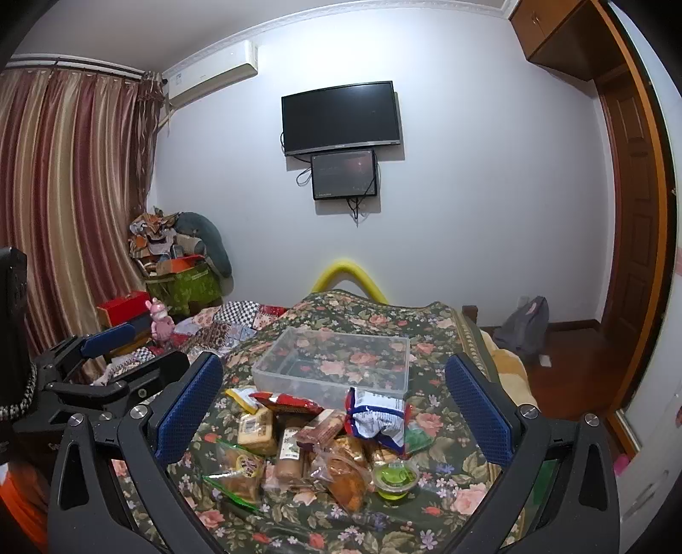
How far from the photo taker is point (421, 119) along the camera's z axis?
132.7cm

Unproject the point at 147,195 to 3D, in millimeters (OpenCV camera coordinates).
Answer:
(-1659, -783, 1833)

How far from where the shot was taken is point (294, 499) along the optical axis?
0.236 m

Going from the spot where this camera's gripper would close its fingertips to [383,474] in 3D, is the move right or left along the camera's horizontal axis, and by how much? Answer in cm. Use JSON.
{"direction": "right", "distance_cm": 5.9}

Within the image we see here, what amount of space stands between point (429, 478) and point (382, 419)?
0.370 ft

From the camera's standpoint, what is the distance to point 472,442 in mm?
302

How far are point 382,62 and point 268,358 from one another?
1.821 m

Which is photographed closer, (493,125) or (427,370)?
(427,370)

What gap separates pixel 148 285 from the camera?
1.580m

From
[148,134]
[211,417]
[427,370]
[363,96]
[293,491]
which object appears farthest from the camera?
[148,134]

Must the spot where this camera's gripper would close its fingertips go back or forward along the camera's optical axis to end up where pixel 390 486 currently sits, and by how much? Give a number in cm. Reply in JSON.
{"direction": "forward", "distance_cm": 10.1}

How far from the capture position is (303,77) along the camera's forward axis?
1392mm

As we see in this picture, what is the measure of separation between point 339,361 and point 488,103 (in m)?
1.755

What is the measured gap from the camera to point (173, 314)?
62.95 inches

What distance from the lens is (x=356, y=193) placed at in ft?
4.897

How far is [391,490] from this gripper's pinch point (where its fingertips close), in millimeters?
229

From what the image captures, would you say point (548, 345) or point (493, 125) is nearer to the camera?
point (493, 125)

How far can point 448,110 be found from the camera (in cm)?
126.6

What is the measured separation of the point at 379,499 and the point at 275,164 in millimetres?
1797

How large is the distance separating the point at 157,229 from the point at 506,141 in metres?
2.588

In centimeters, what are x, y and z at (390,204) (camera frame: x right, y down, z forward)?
(34.9, -48.1, 153.9)

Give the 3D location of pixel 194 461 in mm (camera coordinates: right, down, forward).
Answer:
(-205, 264, 283)

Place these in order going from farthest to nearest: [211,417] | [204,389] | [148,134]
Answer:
[148,134]
[211,417]
[204,389]

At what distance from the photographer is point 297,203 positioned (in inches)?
65.69

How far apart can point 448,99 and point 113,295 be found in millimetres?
2620

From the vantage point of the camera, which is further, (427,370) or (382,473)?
(427,370)

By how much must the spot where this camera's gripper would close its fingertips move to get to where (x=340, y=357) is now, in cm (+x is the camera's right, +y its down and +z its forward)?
(1.4, 12.3, 41.8)
